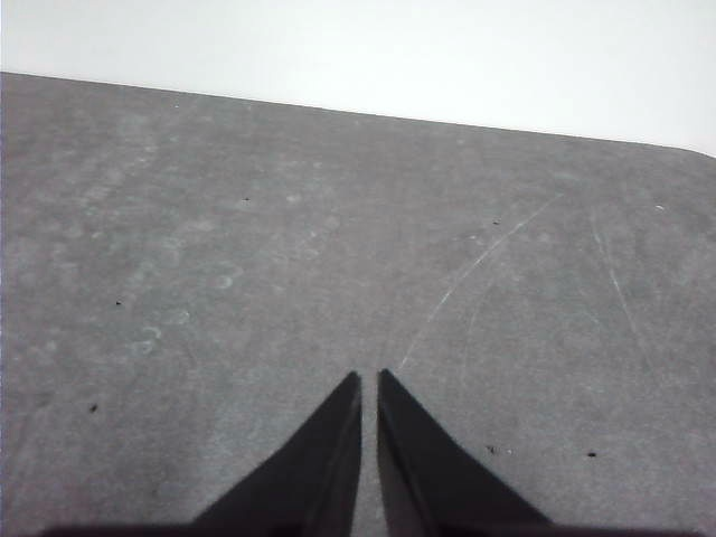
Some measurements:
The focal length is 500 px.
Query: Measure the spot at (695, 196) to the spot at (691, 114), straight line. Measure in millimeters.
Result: I get 156 mm.
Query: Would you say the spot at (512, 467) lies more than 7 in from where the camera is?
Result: Yes
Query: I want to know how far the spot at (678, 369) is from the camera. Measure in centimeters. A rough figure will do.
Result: It's about 33 cm away.
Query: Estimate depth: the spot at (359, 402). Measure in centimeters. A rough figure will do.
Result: It's about 11 cm away.
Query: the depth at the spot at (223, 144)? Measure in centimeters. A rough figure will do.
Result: Roughly 55 cm from the viewpoint.
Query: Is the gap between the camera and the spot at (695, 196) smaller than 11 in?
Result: No
